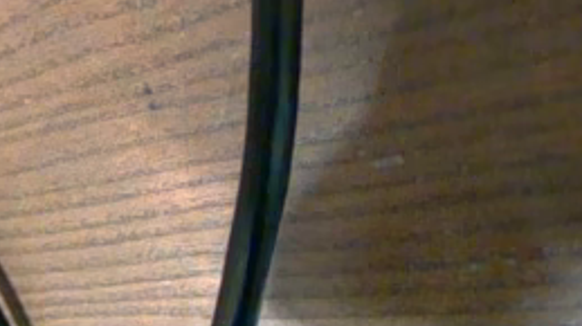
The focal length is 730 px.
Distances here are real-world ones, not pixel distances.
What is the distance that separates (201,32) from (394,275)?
0.044 meters

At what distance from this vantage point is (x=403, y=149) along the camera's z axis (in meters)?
0.098

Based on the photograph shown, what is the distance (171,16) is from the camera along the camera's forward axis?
108mm

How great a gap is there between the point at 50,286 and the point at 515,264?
0.083 metres

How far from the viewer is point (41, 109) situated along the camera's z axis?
0.403 feet

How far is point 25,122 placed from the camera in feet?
0.410

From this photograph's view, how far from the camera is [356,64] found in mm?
98

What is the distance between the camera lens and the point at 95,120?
118mm

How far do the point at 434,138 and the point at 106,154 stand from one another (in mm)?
54

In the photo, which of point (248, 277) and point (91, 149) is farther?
point (91, 149)

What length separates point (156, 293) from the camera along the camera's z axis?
0.122 metres

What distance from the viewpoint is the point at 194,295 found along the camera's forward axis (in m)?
0.118

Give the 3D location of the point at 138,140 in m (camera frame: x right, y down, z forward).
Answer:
(-0.025, -0.004, 0.115)

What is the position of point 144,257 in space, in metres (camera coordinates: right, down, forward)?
(-0.025, 0.016, 0.121)

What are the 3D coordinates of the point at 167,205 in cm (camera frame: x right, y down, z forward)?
(-2.0, 0.7, 11.6)

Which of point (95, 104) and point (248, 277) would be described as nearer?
point (248, 277)

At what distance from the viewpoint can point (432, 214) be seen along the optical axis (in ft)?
0.322

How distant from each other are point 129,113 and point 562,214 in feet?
0.210
